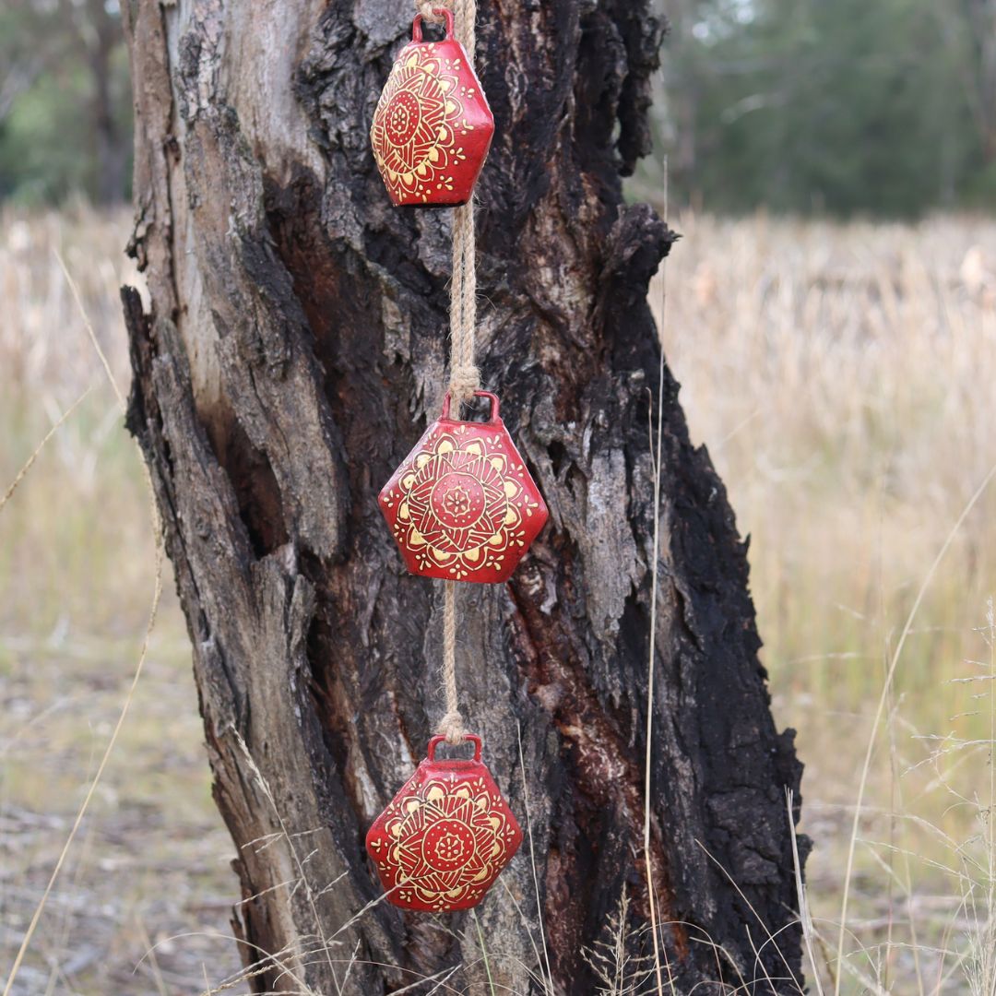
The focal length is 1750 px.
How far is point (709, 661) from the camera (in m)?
1.12
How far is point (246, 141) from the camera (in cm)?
105.2
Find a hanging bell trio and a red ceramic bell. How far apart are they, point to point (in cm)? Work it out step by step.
Hanging bell trio: pixel (450, 496), depth: about 95.0 cm
Red ceramic bell: pixel (432, 124), depth: about 93.0 cm
Gap in the image plane: about 19.8 cm
Depth gap = 95.0 - 93.0 = 2.0 cm
Total distance = sqrt(gap in the image plane^2 + depth gap^2) = sqrt(19.8^2 + 2.0^2) = 19.9 cm
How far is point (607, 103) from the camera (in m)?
1.12
